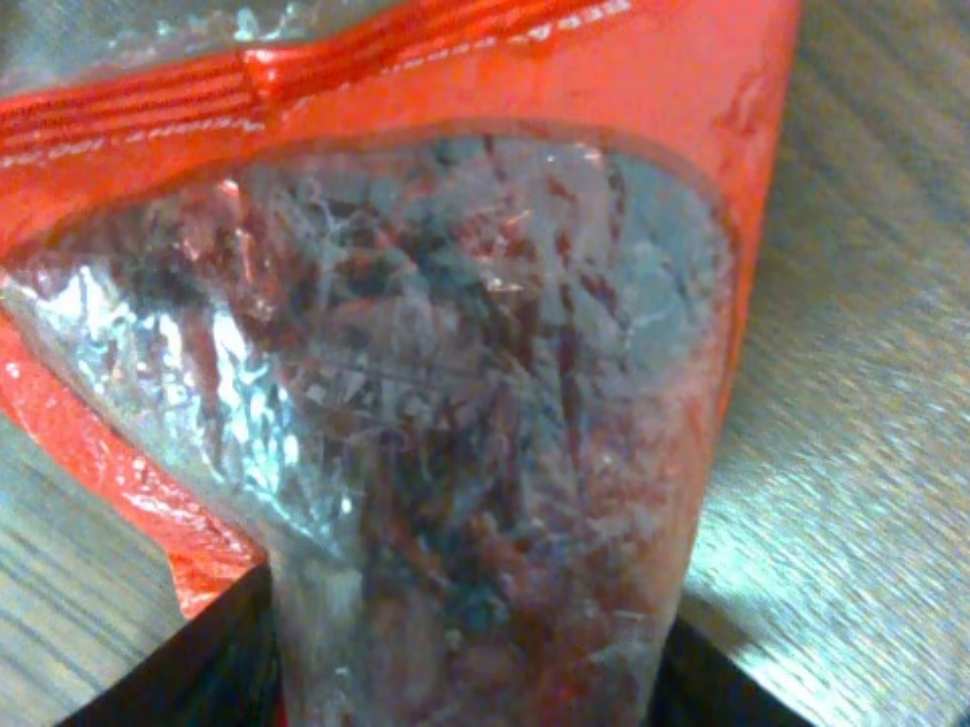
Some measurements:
the crinkly plastic wet-wipe packet gripper-relative location	left by 0 inches, up by 2 inches, back by 0 inches
